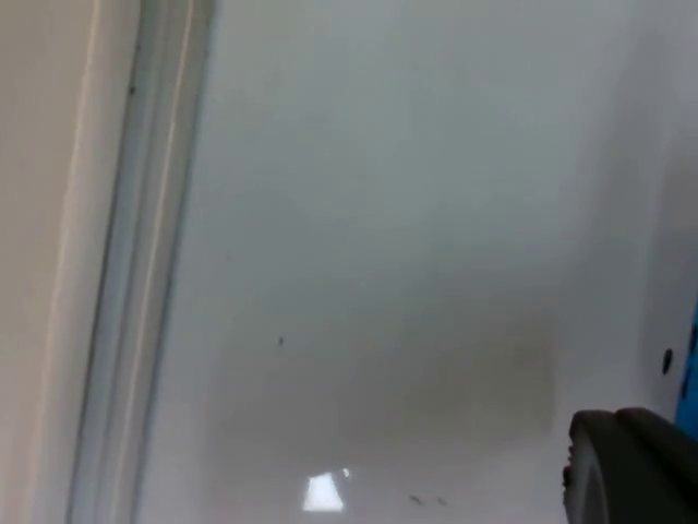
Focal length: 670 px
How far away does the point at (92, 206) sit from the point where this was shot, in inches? 4.4
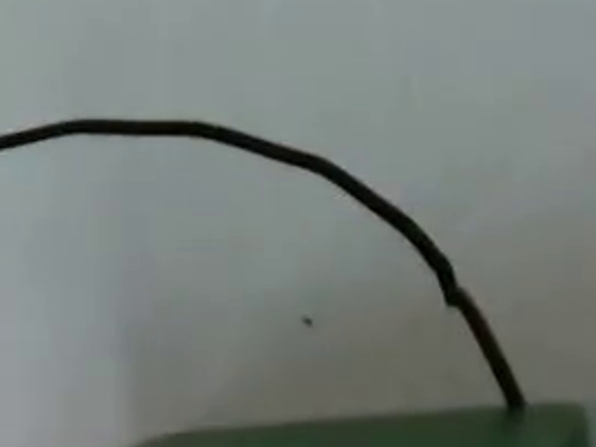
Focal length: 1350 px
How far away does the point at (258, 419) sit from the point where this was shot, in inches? 6.3
